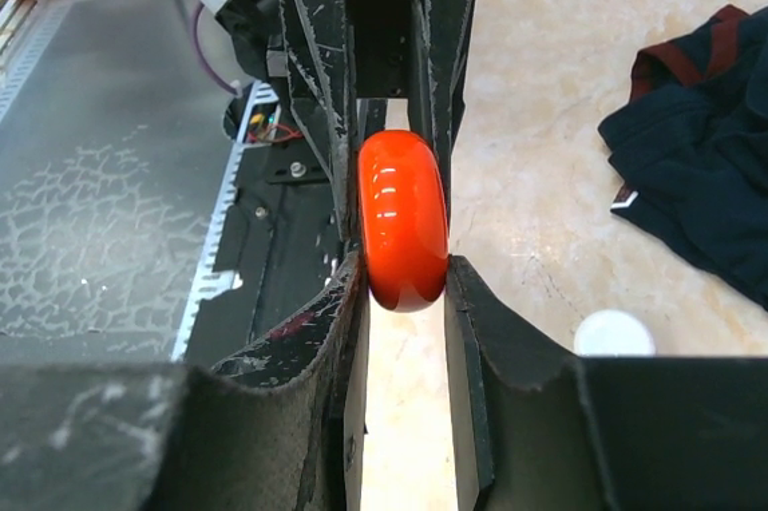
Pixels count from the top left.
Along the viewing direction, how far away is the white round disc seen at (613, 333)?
The white round disc seen at (613, 333) sits about 13.0 inches away.
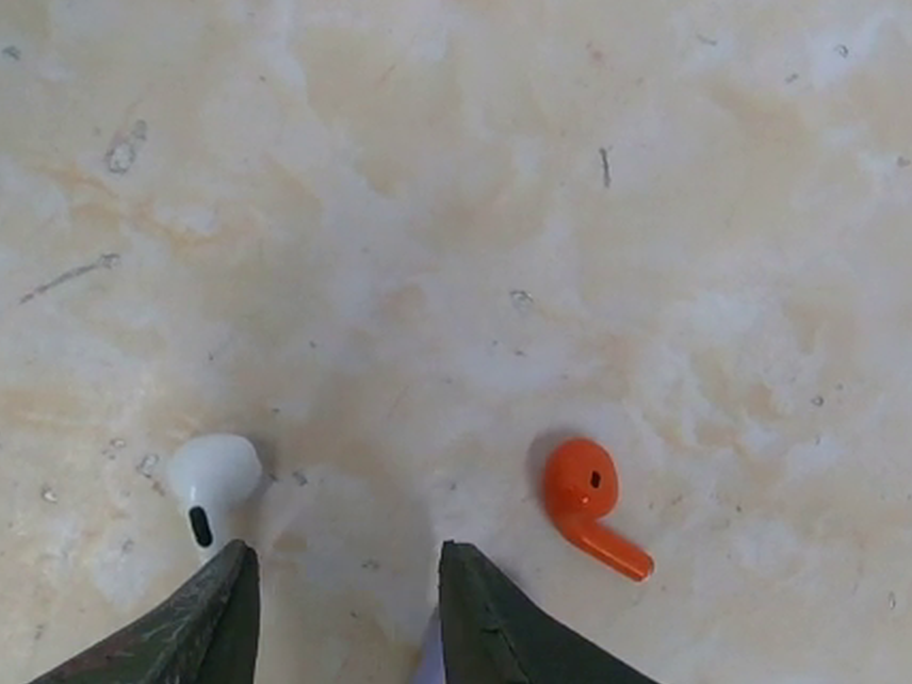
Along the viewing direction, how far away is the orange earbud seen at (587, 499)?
The orange earbud seen at (587, 499) sits about 6.2 inches away.
